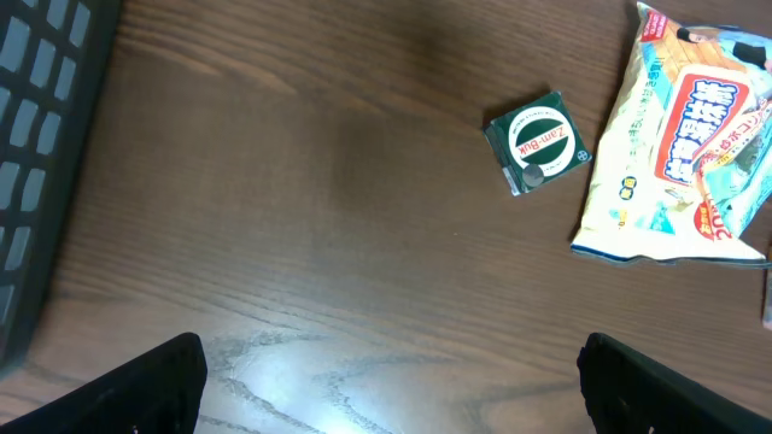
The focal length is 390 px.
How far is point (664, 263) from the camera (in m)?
0.336
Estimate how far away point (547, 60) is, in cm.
33.7
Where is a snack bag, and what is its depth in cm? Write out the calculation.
Pixel: (682, 179)
Endpoints: (668, 259), (729, 27)
Apparent size = √((729 − 668)² + (259 − 27)²) = 240 px
Physical size ≈ 18.4 cm
Depth = focal length × physical size / apparent size = 390 × 18.4 / 240 = 29.9 cm
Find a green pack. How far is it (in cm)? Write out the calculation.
Pixel: (534, 139)
Endpoints: (499, 161), (573, 125)
Apparent size = √((573 − 499)² + (161 − 125)²) = 82 px
Physical size ≈ 6.5 cm
Depth = focal length × physical size / apparent size = 390 × 6.5 / 82 = 30.9 cm
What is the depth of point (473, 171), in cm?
32.3
